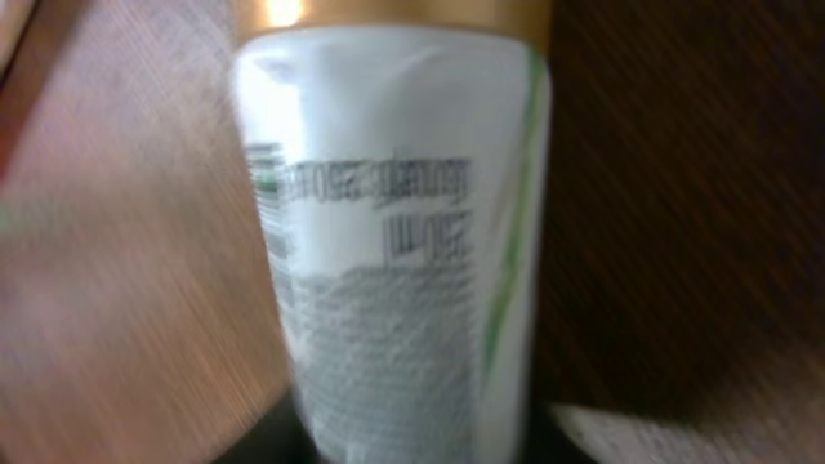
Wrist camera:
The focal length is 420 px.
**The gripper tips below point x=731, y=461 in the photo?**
no

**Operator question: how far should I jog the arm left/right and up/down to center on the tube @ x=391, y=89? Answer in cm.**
left: 0.2cm; up: 6.5cm

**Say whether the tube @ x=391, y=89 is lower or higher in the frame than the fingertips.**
higher

